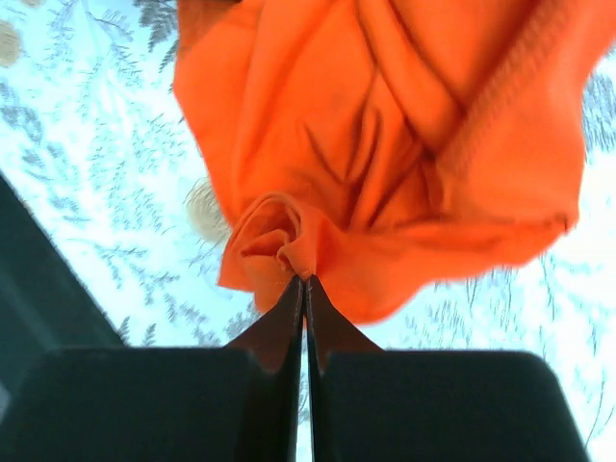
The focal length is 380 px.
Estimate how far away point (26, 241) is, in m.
0.263
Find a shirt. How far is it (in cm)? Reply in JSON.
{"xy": [385, 144], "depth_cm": 17.0}
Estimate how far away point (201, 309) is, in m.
0.241
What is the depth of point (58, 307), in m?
0.268
